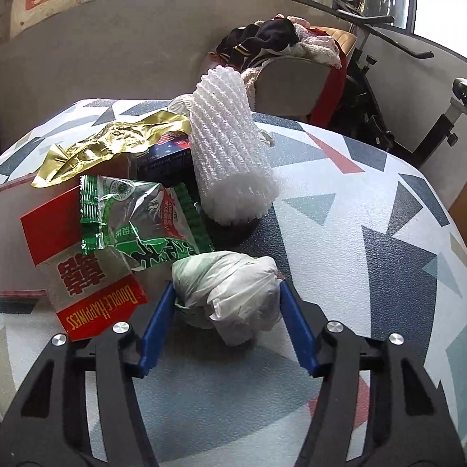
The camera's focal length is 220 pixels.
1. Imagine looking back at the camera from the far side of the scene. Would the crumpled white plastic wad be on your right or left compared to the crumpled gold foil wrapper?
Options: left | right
left
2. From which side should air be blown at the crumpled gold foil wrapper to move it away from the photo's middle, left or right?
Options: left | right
right
